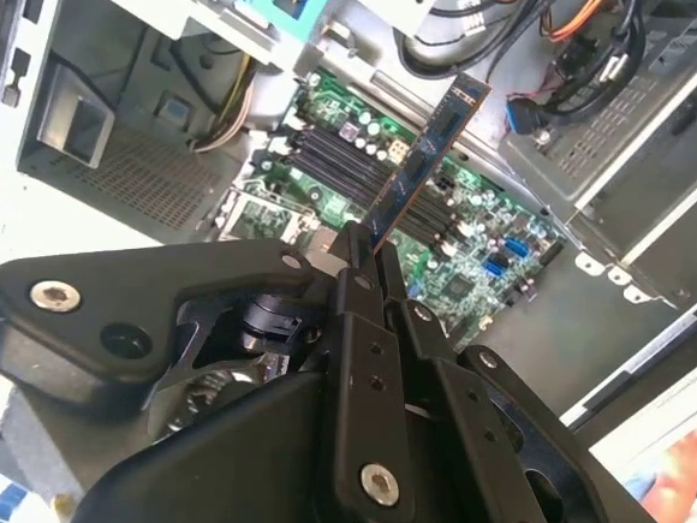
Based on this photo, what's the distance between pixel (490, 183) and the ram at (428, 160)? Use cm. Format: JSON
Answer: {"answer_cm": 24.2}
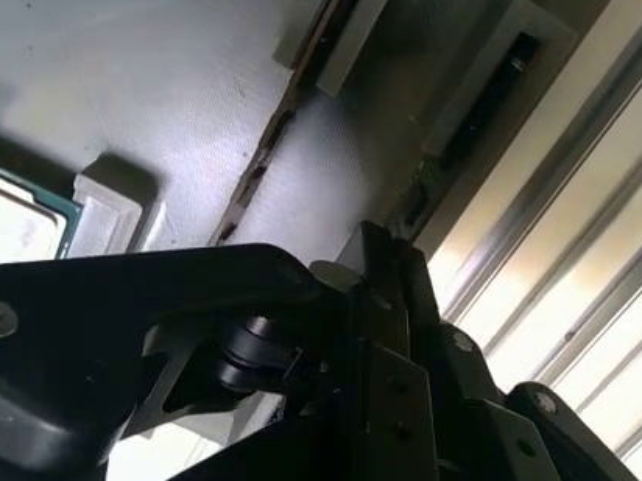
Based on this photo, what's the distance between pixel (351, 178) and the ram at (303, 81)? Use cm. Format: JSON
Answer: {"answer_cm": 2.8}
